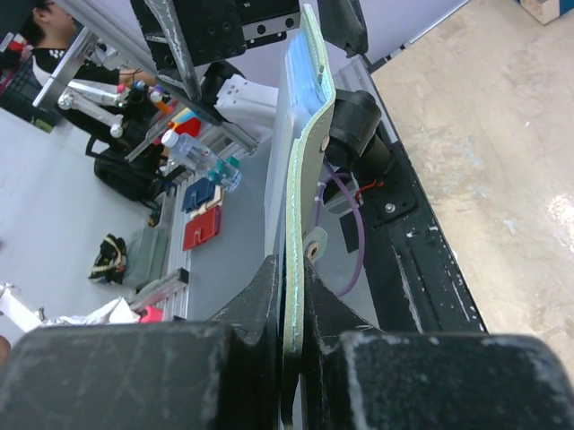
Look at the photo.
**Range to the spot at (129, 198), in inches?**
That's 112.6 inches.

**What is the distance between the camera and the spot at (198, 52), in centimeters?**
I'd estimate 23.1 centimeters.

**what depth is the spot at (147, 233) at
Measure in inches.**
Around 103.9 inches.

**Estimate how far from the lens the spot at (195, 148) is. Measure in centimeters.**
It's about 70.1 centimeters away.

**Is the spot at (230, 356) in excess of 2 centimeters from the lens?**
Yes.

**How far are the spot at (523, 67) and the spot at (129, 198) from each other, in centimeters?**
About 290.9 centimeters, straight-line.

